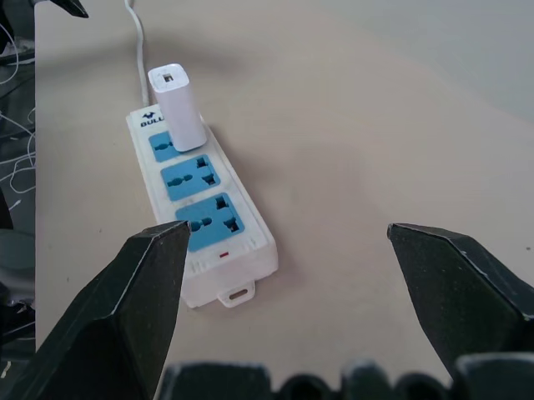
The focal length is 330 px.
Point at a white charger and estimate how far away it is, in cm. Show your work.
Location: (169, 79)
Edges: (164, 65), (194, 148)
Apparent span = √((194 - 164)² + (148 - 65)²) = 88 px
Physical span ≈ 5.7 cm
Distance from the camera = focal length × physical span / apparent span = 330 × 5.7 / 88 = 21.4 cm
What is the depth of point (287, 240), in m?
0.212
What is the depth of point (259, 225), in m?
0.191
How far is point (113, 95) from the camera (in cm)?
35.2
